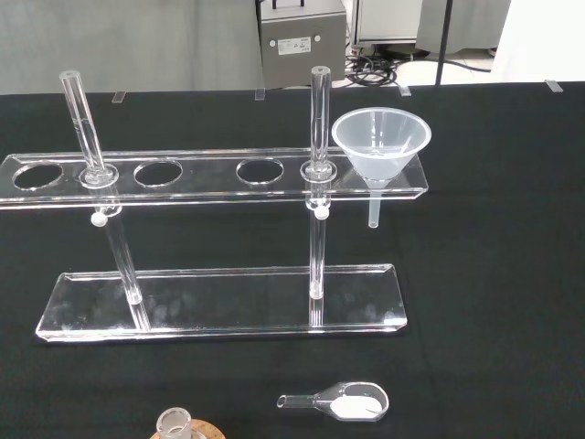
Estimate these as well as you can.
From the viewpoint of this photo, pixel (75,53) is 154.9 centimetres away.
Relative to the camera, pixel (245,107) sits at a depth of 99.3 centimetres.
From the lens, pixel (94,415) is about 53.9 centimetres away.
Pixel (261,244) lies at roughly 72.0 centimetres from the camera.
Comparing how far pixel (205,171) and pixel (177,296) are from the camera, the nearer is pixel (205,171).
